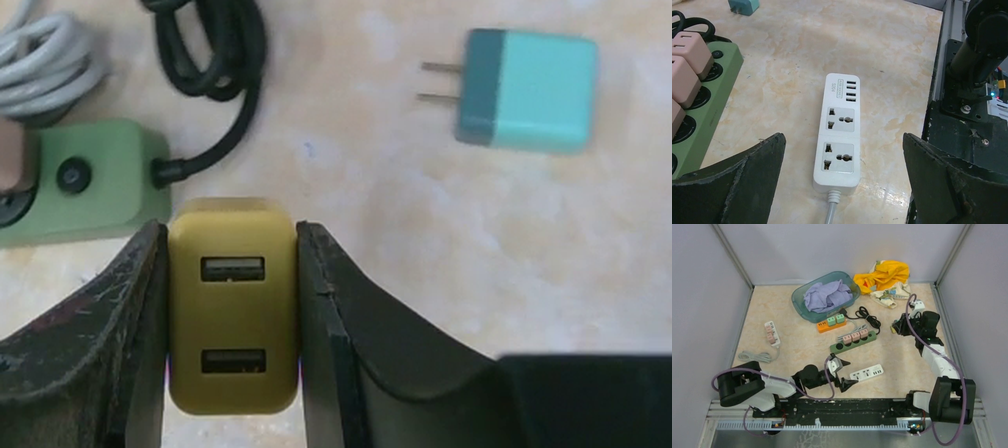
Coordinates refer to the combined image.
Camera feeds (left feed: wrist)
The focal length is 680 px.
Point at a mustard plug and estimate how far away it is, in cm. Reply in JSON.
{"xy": [230, 331], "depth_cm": 12.9}
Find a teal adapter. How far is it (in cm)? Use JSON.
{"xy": [518, 91], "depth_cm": 24.3}
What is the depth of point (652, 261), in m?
0.244
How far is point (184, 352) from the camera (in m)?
0.129
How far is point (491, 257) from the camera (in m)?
0.258
